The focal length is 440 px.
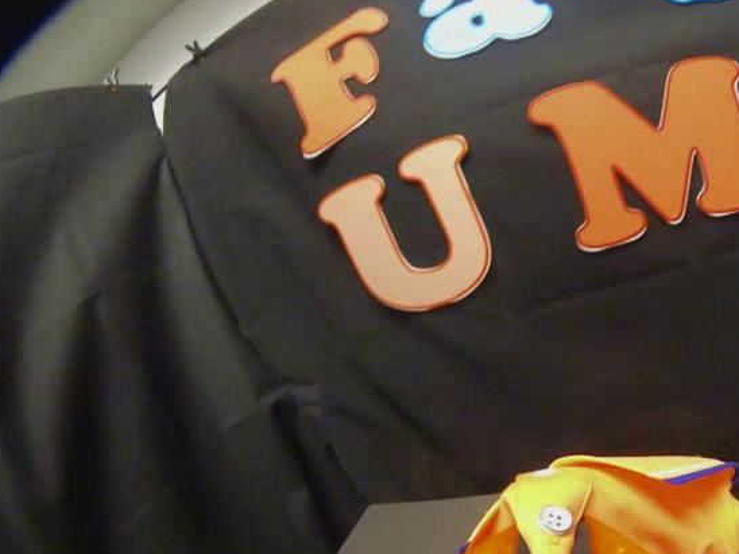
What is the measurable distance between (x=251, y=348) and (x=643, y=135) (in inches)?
34.53

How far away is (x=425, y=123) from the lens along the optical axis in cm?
74.3

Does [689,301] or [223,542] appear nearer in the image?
[689,301]

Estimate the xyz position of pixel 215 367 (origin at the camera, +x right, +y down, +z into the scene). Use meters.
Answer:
(-0.345, 0.195, 0.896)

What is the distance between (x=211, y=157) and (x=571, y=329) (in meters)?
0.927

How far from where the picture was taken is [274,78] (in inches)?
34.85

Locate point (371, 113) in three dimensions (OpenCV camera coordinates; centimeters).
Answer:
(-2.4, -34.8, 79.0)

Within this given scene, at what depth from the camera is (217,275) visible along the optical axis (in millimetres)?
966

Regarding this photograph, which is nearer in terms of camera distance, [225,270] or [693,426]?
[693,426]

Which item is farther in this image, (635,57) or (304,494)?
(304,494)

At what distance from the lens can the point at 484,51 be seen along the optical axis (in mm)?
666

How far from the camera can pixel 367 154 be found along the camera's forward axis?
0.810 m

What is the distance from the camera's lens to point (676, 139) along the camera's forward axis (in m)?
0.539

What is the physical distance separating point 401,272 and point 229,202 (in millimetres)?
462

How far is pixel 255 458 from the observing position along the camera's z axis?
856mm

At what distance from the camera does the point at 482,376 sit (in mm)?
803

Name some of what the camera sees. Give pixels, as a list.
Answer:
- orange polo shirt (662, 519)
- white button (556, 518)

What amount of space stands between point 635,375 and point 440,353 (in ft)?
1.230
